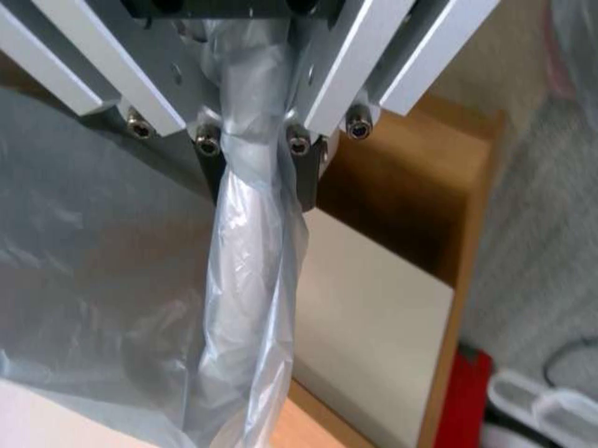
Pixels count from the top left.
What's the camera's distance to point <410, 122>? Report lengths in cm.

47.7

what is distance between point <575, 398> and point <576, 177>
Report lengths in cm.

46.0

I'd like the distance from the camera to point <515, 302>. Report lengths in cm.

64.2

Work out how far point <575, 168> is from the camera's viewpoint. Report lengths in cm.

44.9

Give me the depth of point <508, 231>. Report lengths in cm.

56.3

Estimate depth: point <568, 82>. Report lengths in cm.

37.7

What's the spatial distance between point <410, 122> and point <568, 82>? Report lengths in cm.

19.0

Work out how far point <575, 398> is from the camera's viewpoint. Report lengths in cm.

67.7

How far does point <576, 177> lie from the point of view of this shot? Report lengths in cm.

45.4

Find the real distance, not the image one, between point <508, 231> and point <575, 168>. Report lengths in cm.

13.7

